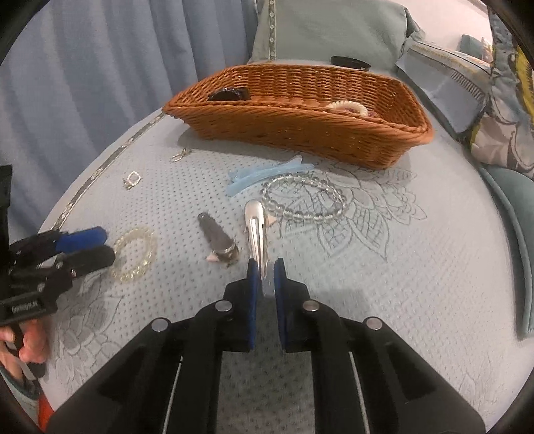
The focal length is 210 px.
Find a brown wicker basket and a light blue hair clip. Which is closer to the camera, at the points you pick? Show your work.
Brown wicker basket: at (286, 113), depth: about 14.5 cm
Light blue hair clip: at (247, 177), depth: about 17.4 cm
Compare the depths: 14.5 < 17.4
Closer: brown wicker basket
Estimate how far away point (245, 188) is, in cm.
17.8
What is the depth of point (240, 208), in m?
0.16
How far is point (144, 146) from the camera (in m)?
0.28
